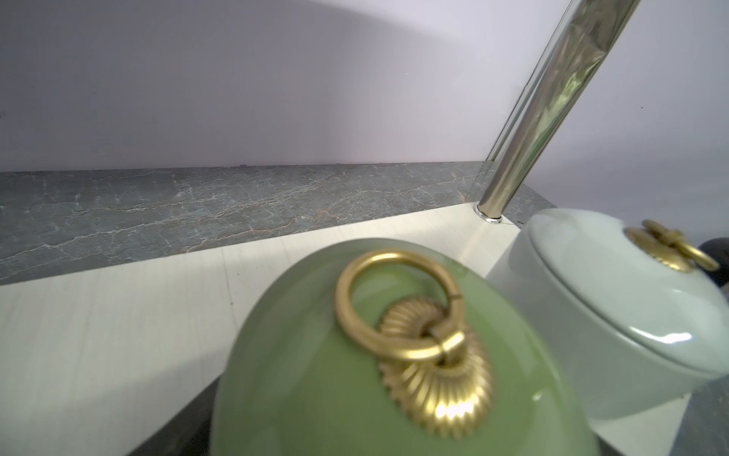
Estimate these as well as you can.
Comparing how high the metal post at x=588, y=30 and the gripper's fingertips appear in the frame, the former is higher.
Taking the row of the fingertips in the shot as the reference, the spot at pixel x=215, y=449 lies below it.
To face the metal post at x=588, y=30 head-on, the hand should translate 14 cm right and 12 cm up.
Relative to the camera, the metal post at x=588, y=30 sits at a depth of 17 cm.
